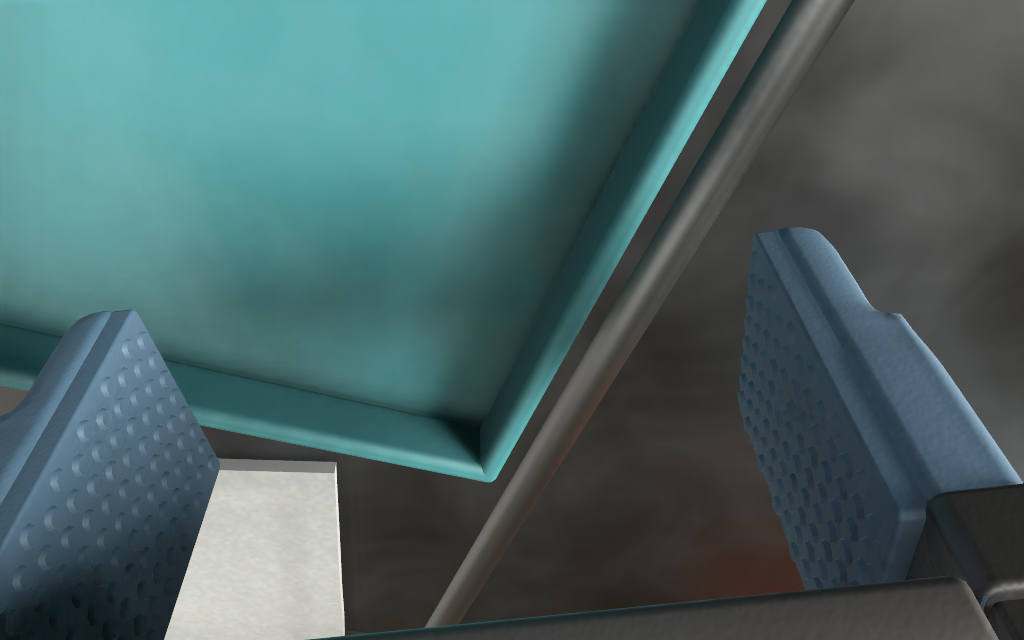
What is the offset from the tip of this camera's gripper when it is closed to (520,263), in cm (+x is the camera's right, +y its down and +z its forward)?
(1.1, -1.8, 2.7)

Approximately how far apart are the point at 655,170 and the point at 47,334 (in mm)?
128

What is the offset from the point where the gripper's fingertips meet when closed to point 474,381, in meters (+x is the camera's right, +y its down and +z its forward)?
(0.000, 0.007, 0.047)

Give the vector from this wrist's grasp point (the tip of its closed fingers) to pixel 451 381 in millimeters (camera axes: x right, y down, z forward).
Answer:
(-5, 7, 47)

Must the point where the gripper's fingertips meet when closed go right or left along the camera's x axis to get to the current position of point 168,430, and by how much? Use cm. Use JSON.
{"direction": "left", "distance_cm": 4.7}

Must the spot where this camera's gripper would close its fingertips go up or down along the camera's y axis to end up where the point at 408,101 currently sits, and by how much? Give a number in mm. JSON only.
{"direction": "up", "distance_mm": 44}

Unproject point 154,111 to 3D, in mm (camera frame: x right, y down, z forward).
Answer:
(-61, -36, 133)

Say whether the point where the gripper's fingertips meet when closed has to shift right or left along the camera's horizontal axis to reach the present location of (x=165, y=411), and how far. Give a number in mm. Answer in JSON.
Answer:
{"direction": "left", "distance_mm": 47}

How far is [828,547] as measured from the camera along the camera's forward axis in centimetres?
9.8

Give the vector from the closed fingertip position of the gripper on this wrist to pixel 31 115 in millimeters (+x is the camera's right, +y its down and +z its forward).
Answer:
(-73, -41, 2)

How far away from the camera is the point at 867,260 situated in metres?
0.198

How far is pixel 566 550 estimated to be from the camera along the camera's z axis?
0.275 m

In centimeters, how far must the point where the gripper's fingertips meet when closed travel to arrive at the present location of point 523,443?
11.1

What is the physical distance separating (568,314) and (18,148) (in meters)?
0.102

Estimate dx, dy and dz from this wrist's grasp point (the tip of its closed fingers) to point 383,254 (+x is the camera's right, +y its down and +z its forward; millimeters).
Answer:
(-16, -20, 24)

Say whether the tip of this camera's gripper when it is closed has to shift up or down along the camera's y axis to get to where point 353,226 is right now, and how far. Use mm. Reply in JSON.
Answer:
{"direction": "up", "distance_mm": 25}

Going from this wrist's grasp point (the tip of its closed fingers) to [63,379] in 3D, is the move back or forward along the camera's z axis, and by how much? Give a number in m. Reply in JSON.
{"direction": "back", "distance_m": 0.023}

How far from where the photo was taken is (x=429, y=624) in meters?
0.301

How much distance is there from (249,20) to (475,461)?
0.102 metres

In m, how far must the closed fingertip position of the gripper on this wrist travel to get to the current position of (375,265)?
0.036
